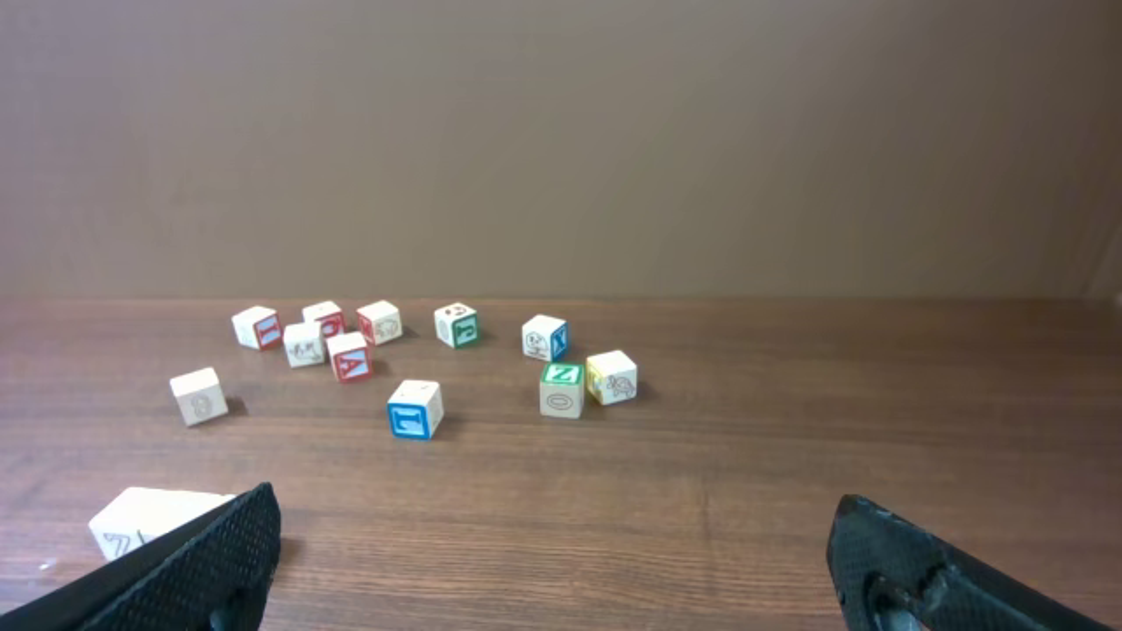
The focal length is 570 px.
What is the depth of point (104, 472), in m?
0.393
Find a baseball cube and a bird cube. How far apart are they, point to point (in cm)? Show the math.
Baseball cube: pixel (197, 388), depth ~ 43.6 cm
Bird cube: pixel (414, 409), depth ~ 40.9 cm
Gap across the image ~ 17.6 cm
Depth gap = 43.6 - 40.9 = 2.7 cm
Total distance = sqrt(gap across the image**2 + depth gap**2) = sqrt(17.6**2 + 2.7**2) = 17.8 cm
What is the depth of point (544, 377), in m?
0.434
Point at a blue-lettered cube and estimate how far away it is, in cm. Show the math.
Pixel: (547, 330)
Edge pixels: (523, 337), (568, 337)
Size in the image = 568 - 523 = 45 px
Real size ~ 4.1 cm
Distance = focal length * real size / size in the image = 570 * 4.1 / 45 = 51.9 cm
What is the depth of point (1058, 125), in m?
0.536
